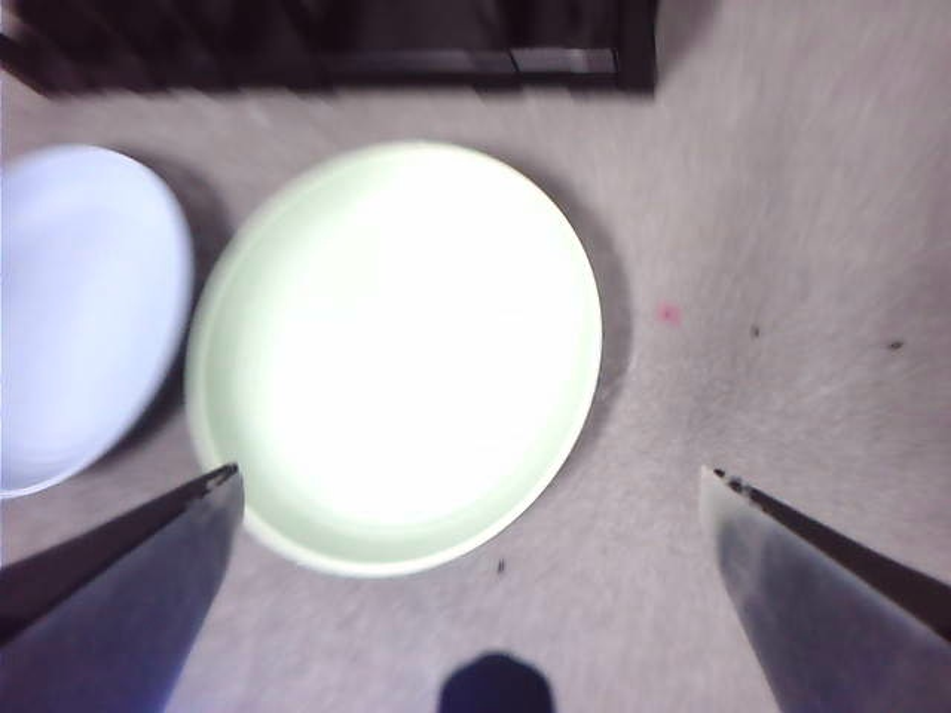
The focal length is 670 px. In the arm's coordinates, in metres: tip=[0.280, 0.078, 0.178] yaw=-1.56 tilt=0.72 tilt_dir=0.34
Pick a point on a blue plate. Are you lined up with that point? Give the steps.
Blue plate: pixel (75, 312)
Going straight down, the gripper lands at: (587, 527)
Gap right in the image ≈ -0.290 m
Gap up in the image ≈ 0.120 m
Image right, in the arm's axes = (cos(yaw), sin(yaw)) = (cos(-1.56), sin(-1.56)) = (0.011, -1.000)
Image up, in the arm's axes = (-sin(yaw), cos(yaw)) = (1.000, 0.011)
Move = gap right * image right + gap up * image up = -0.290 * (0.011, -1.000) + 0.120 * (1.000, 0.011) = (0.117, 0.291) m
New position = tip + move = (0.280, 0.078) + (0.117, 0.291) = (0.397, 0.369) m
Length of the move = sqrt(0.117^2 + 0.291^2) = 0.314 m
Lined up (within 0.02 m)? 0.314 >= 0.02, so no
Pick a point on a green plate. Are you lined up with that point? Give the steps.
Green plate: pixel (396, 358)
Going straight down, the gripper lands at: (587, 527)
Gap right in the image ≈ -0.090 m
Gap up in the image ≈ 0.080 m
Image right, in the arm's axes = (cos(yaw), sin(yaw)) = (cos(-1.56), sin(-1.56)) = (0.011, -1.000)
Image up, in the arm's axes = (-sin(yaw), cos(yaw)) = (1.000, 0.011)
Move = gap right * image right + gap up * image up = -0.090 * (0.011, -1.000) + 0.080 * (1.000, 0.011) = (0.079, 0.091) m
New position = tip + move = (0.280, 0.078) + (0.079, 0.091) = (0.359, 0.169) m
Length of the move = sqrt(0.079^2 + 0.091^2) = 0.121 m
Lined up (within 0.02 m)? 0.121 >= 0.02, so no
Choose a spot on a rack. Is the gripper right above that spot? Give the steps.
Rack: pixel (342, 45)
Going straight down, the gripper lands at: (587, 527)
Gap right in the image ≈ -0.125 m
Gap up in the image ≈ 0.258 m
Image right, in the arm's axes = (cos(yaw), sin(yaw)) = (cos(-1.56), sin(-1.56)) = (0.011, -1.000)
Image up, in the arm's axes = (-sin(yaw), cos(yaw)) = (1.000, 0.011)
Move = gap right * image right + gap up * image up = -0.125 * (0.011, -1.000) + 0.258 * (1.000, 0.011) = (0.257, 0.128) m
New position = tip + move = (0.280, 0.078) + (0.257, 0.128) = (0.537, 0.206) m
Length of the move = sqrt(0.257^2 + 0.128^2) = 0.287 m
Lined up (within 0.02 m)? 0.287 >= 0.02, so no
